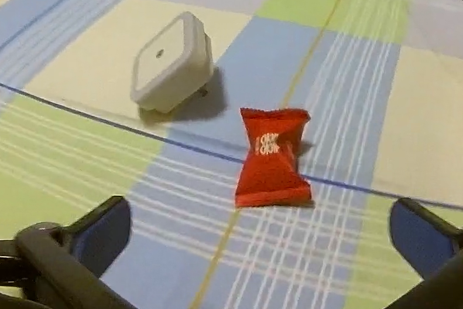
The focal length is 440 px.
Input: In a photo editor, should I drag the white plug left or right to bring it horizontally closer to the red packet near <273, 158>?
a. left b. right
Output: b
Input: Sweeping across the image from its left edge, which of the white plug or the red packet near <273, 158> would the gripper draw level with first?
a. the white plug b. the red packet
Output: a
